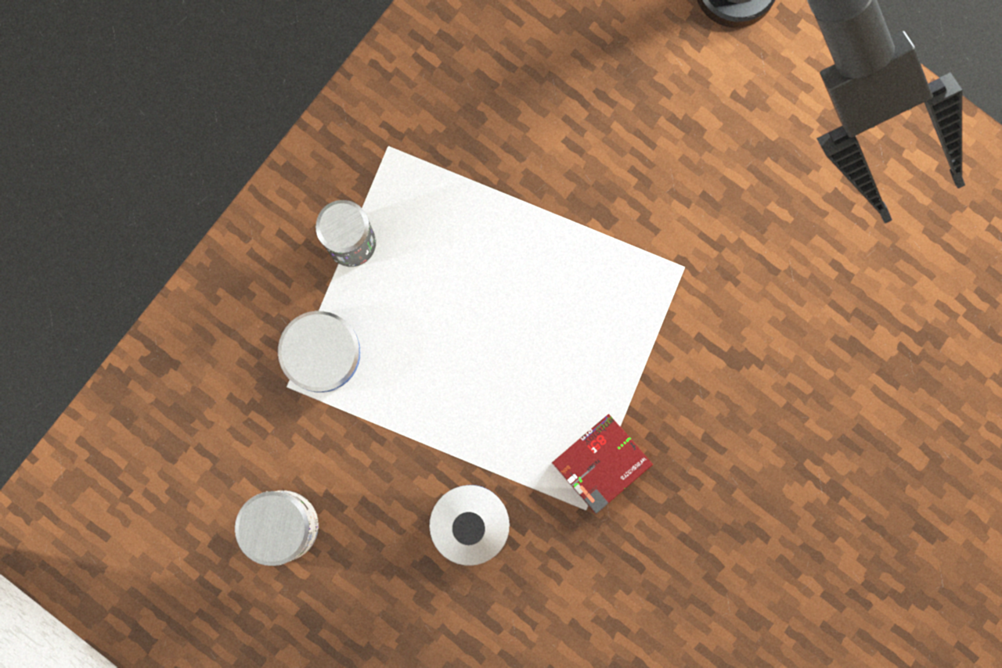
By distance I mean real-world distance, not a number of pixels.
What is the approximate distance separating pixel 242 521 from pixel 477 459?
0.266 meters

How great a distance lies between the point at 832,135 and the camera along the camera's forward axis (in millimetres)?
1580

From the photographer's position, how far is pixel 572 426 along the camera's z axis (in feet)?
6.371

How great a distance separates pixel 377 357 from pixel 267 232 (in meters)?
0.179

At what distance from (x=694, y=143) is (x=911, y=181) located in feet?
0.778

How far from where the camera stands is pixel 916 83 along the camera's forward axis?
1.542 meters

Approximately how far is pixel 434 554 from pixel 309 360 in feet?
0.800

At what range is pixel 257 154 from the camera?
9.122 feet

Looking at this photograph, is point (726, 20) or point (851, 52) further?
point (726, 20)

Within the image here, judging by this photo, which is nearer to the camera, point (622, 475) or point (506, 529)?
point (506, 529)

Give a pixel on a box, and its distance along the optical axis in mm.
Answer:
[602, 463], 1912 mm

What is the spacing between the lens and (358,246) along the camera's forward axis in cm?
182.3

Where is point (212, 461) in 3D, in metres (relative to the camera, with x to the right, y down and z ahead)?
(-0.306, 0.136, 1.935)

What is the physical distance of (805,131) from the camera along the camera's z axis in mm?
1970

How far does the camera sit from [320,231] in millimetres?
1821

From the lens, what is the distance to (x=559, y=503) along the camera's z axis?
6.350 ft

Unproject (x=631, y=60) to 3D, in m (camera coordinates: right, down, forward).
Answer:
(0.141, -0.296, 1.974)

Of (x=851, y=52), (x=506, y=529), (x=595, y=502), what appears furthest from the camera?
(x=595, y=502)
